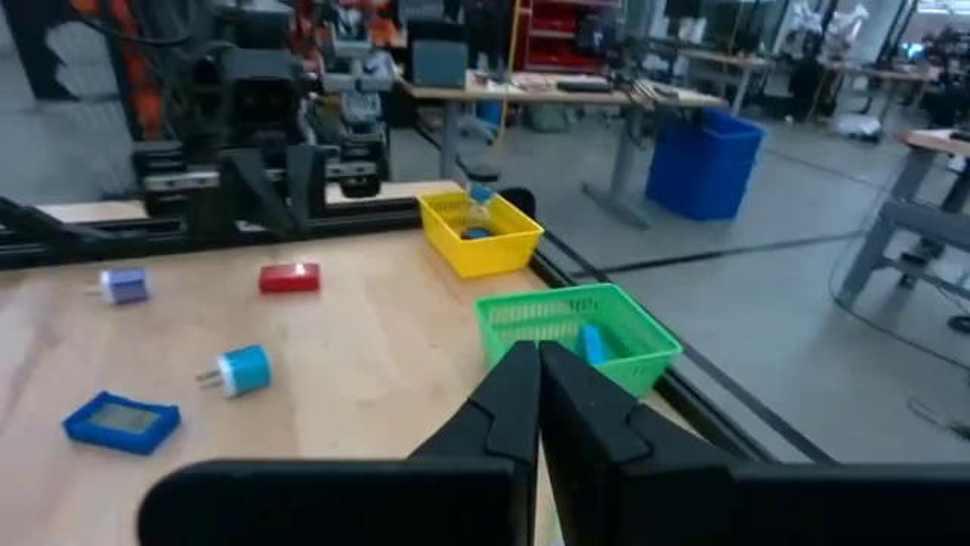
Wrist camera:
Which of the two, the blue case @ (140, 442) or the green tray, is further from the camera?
the green tray
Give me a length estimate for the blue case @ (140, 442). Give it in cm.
around 6.7 centimetres
